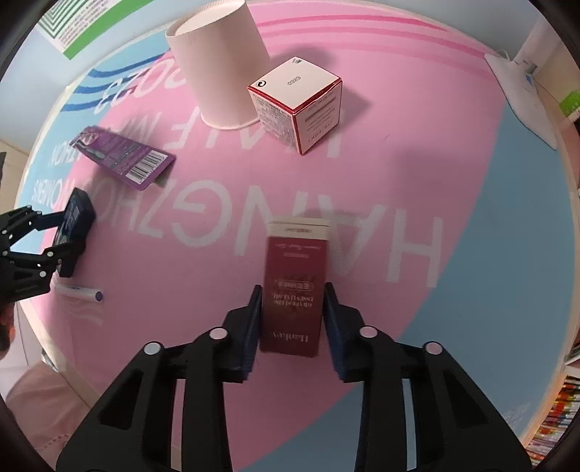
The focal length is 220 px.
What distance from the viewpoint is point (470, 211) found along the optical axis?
12.0cm

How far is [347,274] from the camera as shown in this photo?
12.5 cm

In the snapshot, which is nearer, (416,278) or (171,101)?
(416,278)

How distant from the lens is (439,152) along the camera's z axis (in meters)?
0.129

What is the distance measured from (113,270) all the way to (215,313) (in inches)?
4.42

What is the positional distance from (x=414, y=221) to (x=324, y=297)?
0.247 ft

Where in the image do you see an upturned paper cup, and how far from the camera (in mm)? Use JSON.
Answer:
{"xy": [221, 73], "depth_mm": 102}

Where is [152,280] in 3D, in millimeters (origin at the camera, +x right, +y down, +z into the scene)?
(-105, 34, 140)

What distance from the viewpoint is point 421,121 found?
0.135 m

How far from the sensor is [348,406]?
0.109 m

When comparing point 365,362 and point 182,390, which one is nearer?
point 365,362

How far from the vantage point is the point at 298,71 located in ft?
0.331

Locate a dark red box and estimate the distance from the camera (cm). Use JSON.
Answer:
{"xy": [295, 283], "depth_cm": 10.0}

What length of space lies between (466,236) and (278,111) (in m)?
0.143

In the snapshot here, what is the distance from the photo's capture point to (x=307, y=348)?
0.310 ft

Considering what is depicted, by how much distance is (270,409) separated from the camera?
0.375 feet

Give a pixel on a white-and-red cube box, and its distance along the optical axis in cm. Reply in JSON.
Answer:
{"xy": [297, 104], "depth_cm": 9.7}

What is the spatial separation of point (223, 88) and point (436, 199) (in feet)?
0.513

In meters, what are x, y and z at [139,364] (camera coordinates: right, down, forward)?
(-0.053, 0.045, 0.053)

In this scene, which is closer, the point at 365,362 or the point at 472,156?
the point at 365,362
